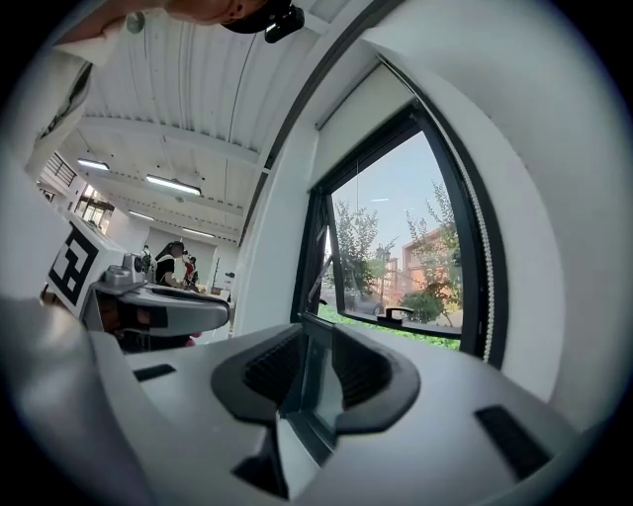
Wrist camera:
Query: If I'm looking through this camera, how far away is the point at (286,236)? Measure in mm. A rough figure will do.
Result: Approx. 792 mm.
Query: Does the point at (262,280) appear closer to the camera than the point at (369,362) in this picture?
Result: Nope.
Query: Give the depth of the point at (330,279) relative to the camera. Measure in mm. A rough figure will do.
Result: Approx. 870 mm.
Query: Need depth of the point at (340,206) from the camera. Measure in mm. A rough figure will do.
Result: Approx. 885 mm.
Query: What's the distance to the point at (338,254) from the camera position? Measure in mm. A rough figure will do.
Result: Approx. 868 mm.
